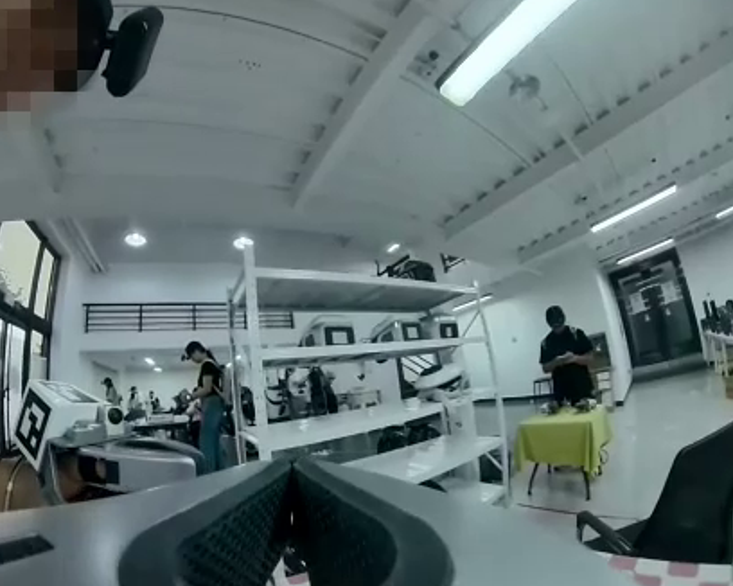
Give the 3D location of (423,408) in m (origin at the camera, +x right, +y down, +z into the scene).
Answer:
(0.373, 0.703, 1.625)

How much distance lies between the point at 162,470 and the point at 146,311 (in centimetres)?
747.6

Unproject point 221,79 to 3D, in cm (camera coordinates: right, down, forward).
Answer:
(-72.4, -124.2, 120.2)

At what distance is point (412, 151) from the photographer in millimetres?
2182

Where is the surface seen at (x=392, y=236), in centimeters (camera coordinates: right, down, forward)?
(28.5, -60.1, 296.0)

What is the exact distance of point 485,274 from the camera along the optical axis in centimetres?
566.1

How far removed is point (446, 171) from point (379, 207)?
0.739m

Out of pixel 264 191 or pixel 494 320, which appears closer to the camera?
pixel 264 191

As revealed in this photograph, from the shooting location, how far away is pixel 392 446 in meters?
2.329

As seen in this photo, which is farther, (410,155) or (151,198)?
(410,155)

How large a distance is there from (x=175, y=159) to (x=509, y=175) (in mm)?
2989

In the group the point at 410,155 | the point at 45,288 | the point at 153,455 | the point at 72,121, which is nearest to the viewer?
the point at 153,455

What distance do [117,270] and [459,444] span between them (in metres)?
8.004

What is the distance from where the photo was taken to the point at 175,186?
1690 millimetres

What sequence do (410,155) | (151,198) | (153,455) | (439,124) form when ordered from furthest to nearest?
(410,155) > (439,124) > (151,198) > (153,455)

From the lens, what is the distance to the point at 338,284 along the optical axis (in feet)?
5.463

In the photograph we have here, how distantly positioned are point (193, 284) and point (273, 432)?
21.432 ft

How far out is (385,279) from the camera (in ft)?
5.910

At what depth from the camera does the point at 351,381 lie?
5026 millimetres

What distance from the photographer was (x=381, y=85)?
4.415 ft

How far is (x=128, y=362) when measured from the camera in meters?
5.115

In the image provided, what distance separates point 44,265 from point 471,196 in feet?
25.433

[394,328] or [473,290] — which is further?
[473,290]
